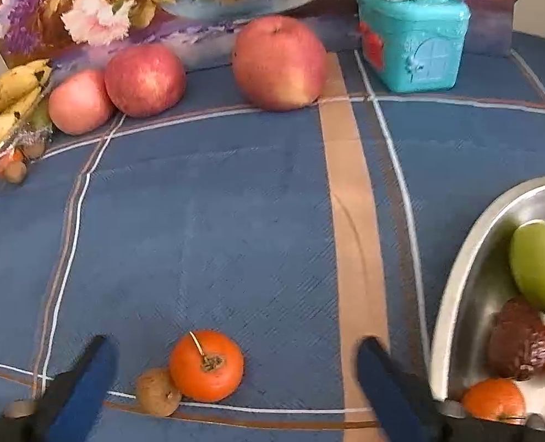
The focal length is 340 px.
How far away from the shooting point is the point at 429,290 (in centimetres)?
16.2

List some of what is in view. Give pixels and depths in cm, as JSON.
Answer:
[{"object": "painting", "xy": [161, 22], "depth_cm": 27.6}, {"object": "cloth", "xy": [206, 366], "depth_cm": 13.6}]

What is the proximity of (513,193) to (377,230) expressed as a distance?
84mm

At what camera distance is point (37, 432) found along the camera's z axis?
0.052 meters

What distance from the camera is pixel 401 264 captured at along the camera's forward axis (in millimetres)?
171

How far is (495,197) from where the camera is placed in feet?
0.592

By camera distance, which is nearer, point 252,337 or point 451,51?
point 252,337

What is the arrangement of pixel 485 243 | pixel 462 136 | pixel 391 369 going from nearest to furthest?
pixel 391 369
pixel 485 243
pixel 462 136

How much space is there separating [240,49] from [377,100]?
11.0 cm

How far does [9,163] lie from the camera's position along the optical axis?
264 mm

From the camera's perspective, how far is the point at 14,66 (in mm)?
288

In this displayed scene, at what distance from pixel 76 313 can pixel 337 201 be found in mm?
181

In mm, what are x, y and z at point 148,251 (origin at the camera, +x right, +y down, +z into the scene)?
(-78, 19, 204)

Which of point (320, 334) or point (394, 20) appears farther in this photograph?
point (394, 20)

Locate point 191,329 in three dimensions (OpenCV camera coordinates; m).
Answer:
(-0.043, 0.059, 0.173)

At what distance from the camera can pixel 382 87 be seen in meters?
0.256

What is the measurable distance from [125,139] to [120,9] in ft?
0.466

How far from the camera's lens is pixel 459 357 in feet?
0.435
